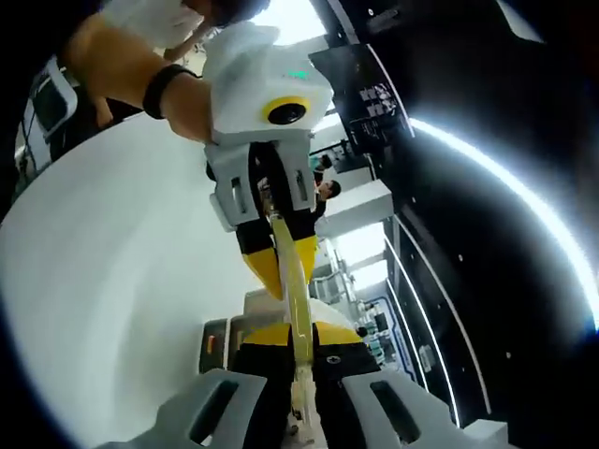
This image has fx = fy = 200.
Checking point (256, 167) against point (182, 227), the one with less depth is point (256, 167).
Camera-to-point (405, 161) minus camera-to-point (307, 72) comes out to 2992 mm.
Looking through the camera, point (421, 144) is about 2398 mm away.
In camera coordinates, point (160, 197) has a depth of 322 mm.
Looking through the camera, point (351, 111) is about 795 mm away.
